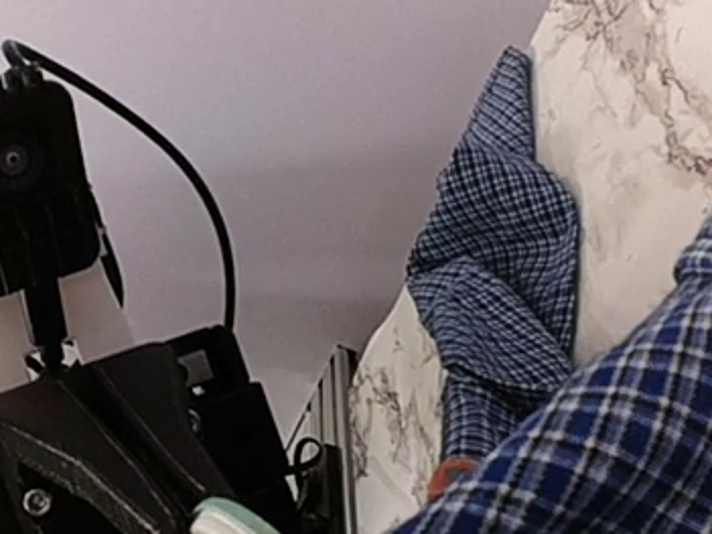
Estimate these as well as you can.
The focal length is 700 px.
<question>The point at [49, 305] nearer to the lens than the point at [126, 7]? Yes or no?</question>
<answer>Yes</answer>
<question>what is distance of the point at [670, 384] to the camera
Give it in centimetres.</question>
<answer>About 8.3 centimetres.</answer>
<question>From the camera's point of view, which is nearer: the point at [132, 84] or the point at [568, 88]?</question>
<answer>It's the point at [568, 88].</answer>
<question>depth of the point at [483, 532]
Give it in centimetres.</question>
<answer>Estimated at 7.4 centimetres.</answer>
